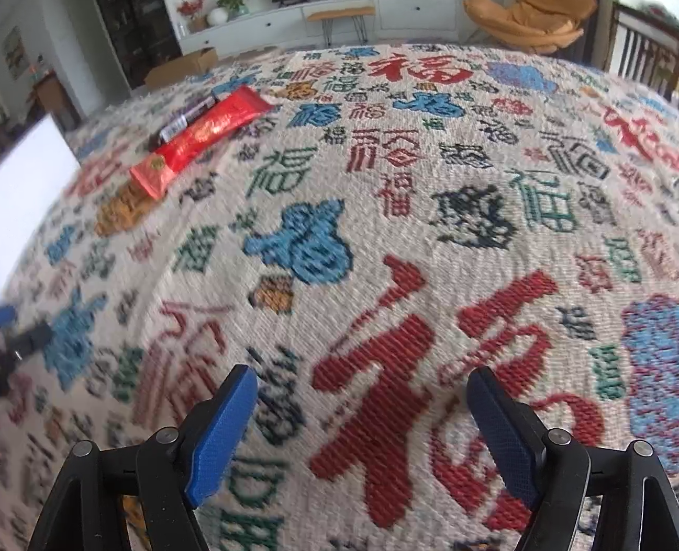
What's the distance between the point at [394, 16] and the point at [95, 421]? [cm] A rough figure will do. approx 258 cm
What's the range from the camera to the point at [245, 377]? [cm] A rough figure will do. Approximately 10 cm.
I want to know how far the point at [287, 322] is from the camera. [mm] I'd estimate 137 mm.
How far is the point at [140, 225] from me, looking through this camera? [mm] Maybe 200 mm.
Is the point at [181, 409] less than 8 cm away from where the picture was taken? No.
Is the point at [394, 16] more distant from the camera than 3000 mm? No.
